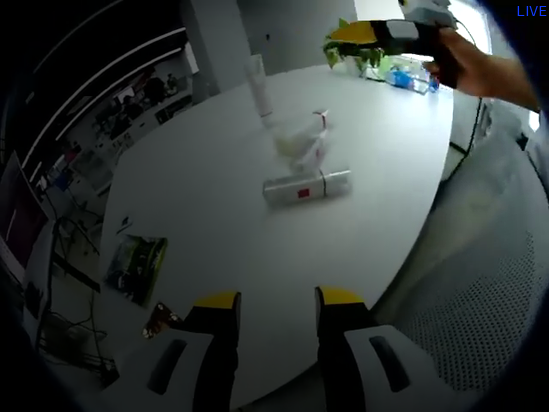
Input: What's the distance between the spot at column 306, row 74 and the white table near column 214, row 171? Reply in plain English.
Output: That's roughly 39.6 in.
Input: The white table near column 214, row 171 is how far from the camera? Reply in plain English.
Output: It's 13.5 in away.
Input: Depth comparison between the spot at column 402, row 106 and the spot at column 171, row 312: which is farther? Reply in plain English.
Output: It would be the spot at column 402, row 106.
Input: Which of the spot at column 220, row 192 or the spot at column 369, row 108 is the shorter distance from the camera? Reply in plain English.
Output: The spot at column 220, row 192 is closest.
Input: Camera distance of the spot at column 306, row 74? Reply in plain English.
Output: It's about 36.3 in away.
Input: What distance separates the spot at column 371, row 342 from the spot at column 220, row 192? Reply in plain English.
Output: It comes to 11.4 in.
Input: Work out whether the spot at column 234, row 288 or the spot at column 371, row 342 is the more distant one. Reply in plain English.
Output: That's the spot at column 234, row 288.
